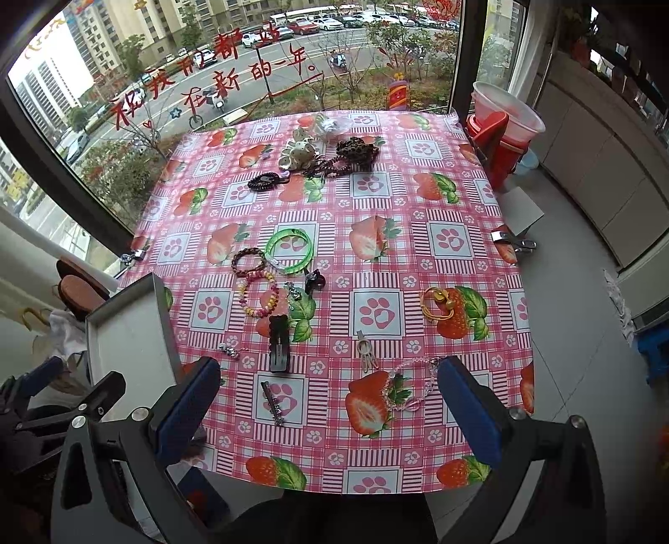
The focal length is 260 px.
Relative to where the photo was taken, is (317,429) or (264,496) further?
(264,496)

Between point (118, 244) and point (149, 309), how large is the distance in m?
0.620

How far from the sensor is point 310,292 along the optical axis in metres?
0.376

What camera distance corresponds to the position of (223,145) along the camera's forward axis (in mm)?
580

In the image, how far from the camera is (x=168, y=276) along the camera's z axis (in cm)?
42.4

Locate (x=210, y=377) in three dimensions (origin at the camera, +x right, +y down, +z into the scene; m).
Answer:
(-0.051, 0.040, 0.100)

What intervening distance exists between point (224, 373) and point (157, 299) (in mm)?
172

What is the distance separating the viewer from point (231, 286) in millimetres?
396

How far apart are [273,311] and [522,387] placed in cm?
39.3

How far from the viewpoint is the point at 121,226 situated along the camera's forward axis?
0.753 meters

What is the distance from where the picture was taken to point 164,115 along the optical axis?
1.793 ft

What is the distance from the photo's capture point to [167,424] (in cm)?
6.5

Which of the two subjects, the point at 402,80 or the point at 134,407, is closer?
the point at 134,407

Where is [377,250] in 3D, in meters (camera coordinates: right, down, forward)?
(0.077, -0.054, 0.392)

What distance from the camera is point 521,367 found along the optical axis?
0.289 meters

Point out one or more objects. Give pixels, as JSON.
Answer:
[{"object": "green bangle", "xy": [289, 250]}, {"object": "clear bead strand", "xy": [408, 387]}]

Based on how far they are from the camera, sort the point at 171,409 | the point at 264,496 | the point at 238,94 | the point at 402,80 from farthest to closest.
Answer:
the point at 402,80, the point at 264,496, the point at 238,94, the point at 171,409

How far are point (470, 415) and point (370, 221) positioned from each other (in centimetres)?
37.3
